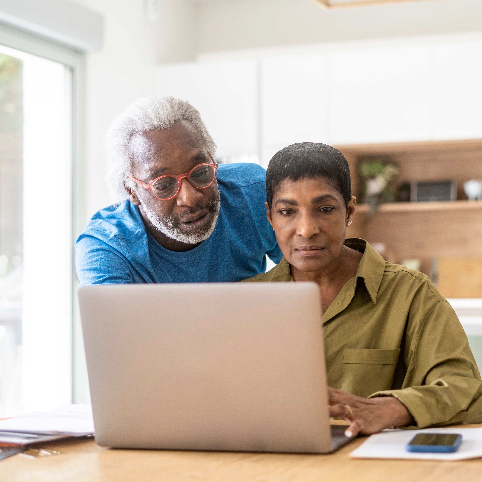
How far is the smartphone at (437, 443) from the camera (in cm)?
104.3
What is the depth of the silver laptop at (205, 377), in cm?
103.0
